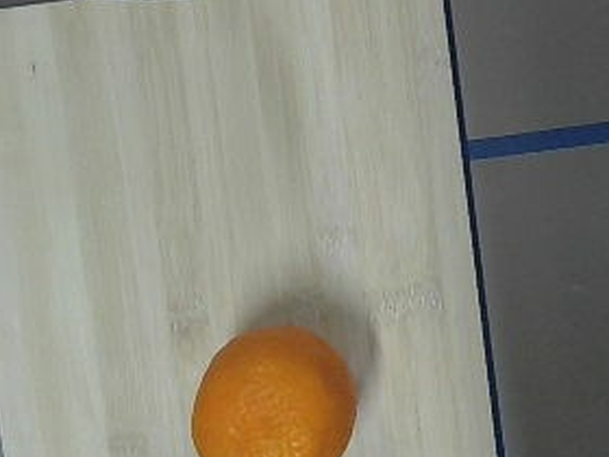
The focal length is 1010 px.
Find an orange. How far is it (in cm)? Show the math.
Position in the image: (277, 412)
Edges: (194, 409), (357, 409)
Size in the image = 357 - 194 = 163 px
Real size: about 7.0 cm
Distance = focal length * real size / size in the image = 1010 * 7.0 / 163 = 43.4 cm
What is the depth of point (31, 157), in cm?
48.6
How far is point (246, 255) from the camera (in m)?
0.484
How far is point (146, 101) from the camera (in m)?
0.482
